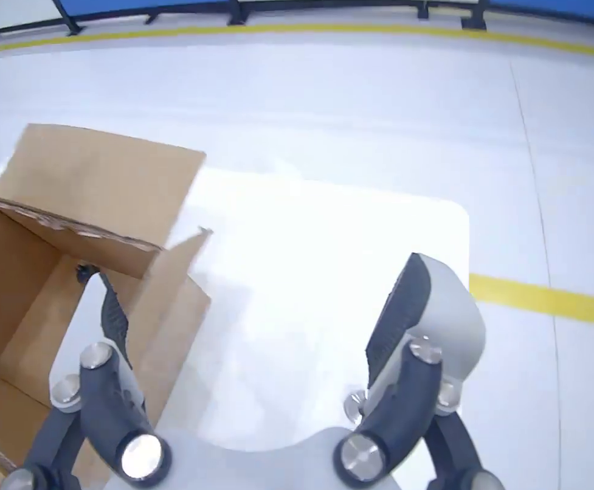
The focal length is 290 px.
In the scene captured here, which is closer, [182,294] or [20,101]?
[182,294]

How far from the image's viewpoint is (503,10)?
172.7cm

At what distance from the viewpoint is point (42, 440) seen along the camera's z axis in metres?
0.07

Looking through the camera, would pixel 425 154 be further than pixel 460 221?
Yes

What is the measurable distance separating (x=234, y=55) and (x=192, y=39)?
0.43 meters

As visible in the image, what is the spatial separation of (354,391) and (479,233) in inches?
40.27

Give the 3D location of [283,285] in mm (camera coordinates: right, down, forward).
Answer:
(-23, 66, 431)

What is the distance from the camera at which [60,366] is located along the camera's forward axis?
2.95 inches

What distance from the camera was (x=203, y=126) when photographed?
4.926 ft

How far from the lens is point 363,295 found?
420 mm

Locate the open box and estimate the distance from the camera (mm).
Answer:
(98, 184), 330 mm

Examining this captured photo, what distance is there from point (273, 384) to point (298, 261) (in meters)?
0.17

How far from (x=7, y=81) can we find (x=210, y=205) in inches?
106.03

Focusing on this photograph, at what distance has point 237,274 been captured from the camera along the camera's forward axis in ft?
1.45

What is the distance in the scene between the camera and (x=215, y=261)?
0.45 m

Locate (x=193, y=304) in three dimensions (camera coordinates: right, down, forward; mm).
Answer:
(-136, 84, 372)

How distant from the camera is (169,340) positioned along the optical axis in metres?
0.34

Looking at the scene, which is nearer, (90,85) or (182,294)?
(182,294)
